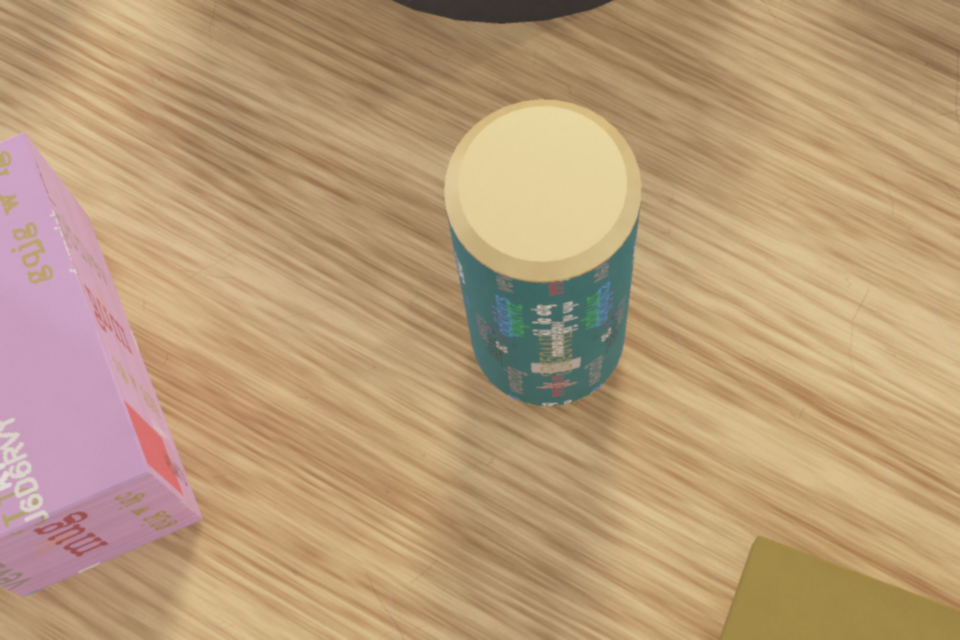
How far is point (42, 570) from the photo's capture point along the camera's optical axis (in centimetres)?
50.2

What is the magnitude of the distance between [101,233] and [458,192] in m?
0.198

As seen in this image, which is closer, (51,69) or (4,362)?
(4,362)

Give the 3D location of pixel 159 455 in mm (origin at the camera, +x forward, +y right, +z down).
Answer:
(491, -101, 43)

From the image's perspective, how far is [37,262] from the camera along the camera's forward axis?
0.482m

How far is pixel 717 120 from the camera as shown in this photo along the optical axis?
0.564 m

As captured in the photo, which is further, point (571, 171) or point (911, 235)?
point (911, 235)

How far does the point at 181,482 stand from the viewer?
1.682 feet

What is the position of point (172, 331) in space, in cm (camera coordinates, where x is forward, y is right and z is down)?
(54.9, -10.9, 0.4)

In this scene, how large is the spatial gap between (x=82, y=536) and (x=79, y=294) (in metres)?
0.076

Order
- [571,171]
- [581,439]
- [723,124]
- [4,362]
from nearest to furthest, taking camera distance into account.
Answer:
1. [571,171]
2. [4,362]
3. [581,439]
4. [723,124]

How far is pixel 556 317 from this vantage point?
43.8cm

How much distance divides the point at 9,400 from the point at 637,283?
21.5 centimetres

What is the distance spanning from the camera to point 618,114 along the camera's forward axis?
56.6 centimetres

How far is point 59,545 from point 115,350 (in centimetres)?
6.3

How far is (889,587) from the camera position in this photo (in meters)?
0.487

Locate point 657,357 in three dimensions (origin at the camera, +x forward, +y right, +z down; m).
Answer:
(0.536, 0.061, 0.013)

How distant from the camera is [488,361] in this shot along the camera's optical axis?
1.662 feet

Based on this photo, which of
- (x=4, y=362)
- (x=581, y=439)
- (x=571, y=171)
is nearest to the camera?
(x=571, y=171)

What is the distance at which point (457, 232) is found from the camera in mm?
415

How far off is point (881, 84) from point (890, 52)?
0.045ft

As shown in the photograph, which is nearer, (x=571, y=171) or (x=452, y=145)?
(x=571, y=171)

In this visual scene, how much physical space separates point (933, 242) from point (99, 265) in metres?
0.291
